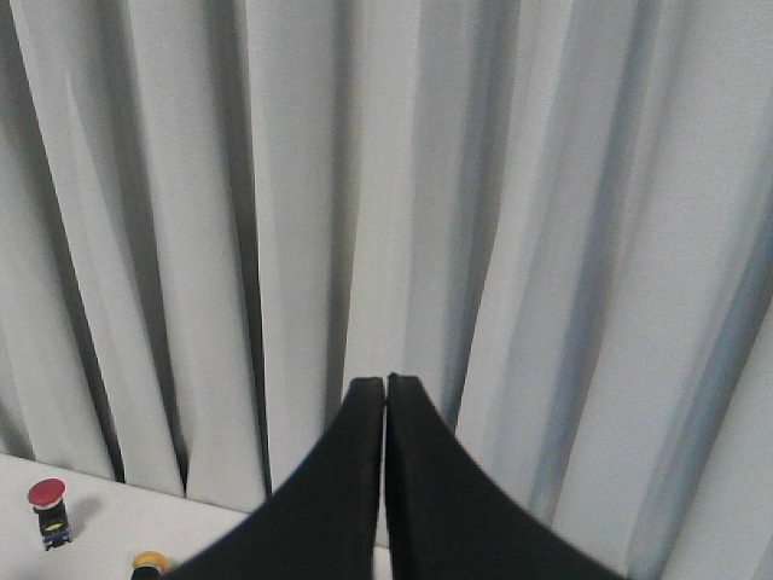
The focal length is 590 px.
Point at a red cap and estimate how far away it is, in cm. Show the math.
Position in the image: (46, 492)
Edge pixels: (29, 492), (63, 492)
Size in pixels = 63 - 29 = 34 px
Real size ≈ 3.8 cm
Distance = focal length · real size / size in pixels = 590 · 3.8 / 34 = 65.9 cm
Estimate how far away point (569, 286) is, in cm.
54.1
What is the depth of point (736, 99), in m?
0.429
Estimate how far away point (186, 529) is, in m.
0.740
